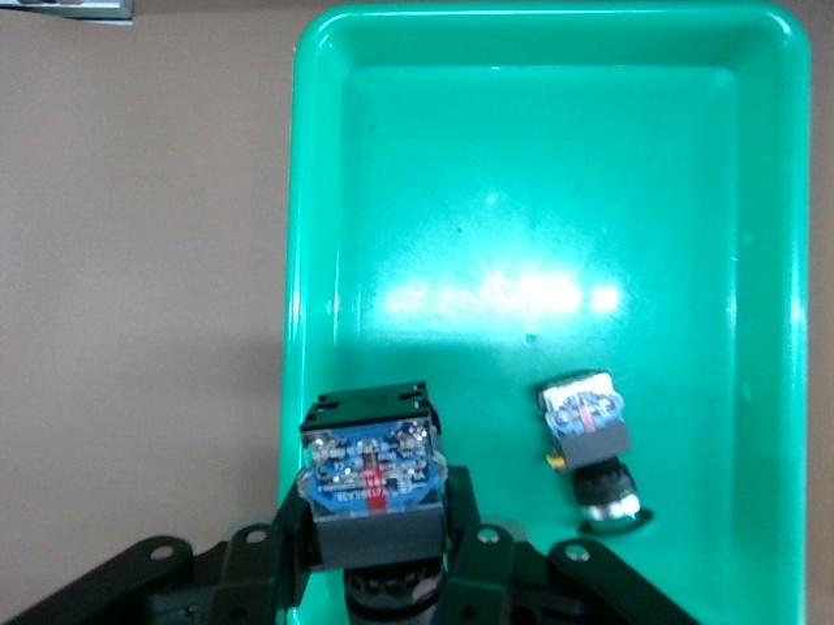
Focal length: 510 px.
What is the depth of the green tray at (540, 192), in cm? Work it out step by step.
Real size ≈ 24.9 cm
Edges: (287, 309), (804, 314)
Size in pixels = √((804 - 287)² + (314 - 309)²) = 517 px
Distance = focal length · real size / size in pixels = 510 · 24.9 / 517 = 24.6 cm
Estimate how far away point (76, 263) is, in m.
0.285
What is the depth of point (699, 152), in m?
0.265
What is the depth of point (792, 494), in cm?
23.5
